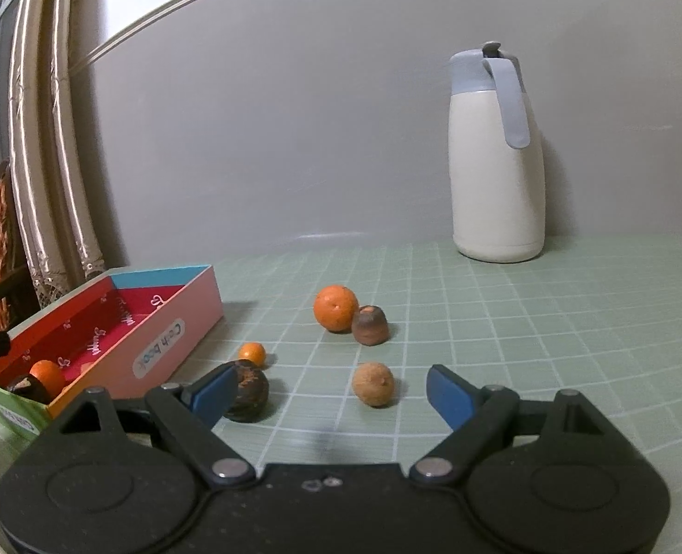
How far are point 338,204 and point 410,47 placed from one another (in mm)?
286

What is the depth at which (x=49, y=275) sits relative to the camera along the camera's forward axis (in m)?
0.591

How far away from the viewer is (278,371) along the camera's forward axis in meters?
0.259

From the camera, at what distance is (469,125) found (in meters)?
0.361

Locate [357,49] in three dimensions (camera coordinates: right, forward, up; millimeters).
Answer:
(28, 461, 361)

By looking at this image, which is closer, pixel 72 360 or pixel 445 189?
pixel 72 360

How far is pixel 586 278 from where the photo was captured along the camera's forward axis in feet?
1.071

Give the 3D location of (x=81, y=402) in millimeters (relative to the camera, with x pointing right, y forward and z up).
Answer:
(-70, 69, -33)

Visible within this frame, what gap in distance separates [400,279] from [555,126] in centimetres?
35.9

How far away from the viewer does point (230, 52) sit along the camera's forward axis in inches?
19.79

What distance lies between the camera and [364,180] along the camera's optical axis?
1.758 feet

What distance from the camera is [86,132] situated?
619 mm

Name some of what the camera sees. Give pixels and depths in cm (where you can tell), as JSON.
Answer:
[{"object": "small orange", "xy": [252, 354]}, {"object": "green mat", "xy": [574, 324], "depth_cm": 25.1}]

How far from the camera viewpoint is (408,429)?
0.185 meters

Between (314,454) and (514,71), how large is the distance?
393 mm

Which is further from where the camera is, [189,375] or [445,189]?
[445,189]

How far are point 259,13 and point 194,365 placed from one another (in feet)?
1.892
